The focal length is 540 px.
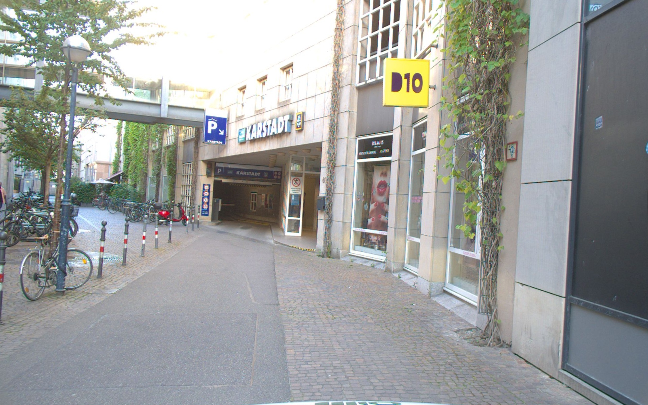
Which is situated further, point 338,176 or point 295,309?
point 338,176

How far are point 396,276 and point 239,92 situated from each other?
14838mm

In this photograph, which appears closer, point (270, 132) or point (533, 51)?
point (533, 51)

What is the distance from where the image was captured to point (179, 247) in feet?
56.0

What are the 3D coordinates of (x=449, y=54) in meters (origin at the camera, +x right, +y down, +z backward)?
(1.51, -1.74, -6.86)

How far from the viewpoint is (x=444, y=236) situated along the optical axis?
9.49 metres

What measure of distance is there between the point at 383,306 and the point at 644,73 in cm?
503

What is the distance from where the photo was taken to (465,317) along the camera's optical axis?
25.2 ft

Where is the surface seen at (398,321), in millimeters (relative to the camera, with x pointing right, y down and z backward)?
(920, 1561, -7272)

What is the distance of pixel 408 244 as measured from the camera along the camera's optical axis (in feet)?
40.4

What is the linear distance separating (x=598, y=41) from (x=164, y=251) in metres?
13.5

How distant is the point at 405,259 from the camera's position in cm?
1241

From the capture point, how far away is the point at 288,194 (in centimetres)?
2698

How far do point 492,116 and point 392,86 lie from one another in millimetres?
3563

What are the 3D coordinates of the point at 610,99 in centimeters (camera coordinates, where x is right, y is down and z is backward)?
(230, -78, -447)

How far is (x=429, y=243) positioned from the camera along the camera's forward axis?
9.67 meters

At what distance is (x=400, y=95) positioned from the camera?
973 centimetres

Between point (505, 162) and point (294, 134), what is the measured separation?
1245cm

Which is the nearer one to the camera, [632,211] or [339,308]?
[632,211]

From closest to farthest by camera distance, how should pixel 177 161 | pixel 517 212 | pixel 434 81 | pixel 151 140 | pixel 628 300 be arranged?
pixel 628 300 → pixel 517 212 → pixel 434 81 → pixel 177 161 → pixel 151 140

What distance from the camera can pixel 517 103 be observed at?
20.7 feet

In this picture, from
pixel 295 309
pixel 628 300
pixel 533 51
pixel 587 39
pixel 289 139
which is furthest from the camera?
pixel 289 139

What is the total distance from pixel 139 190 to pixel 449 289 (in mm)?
37511
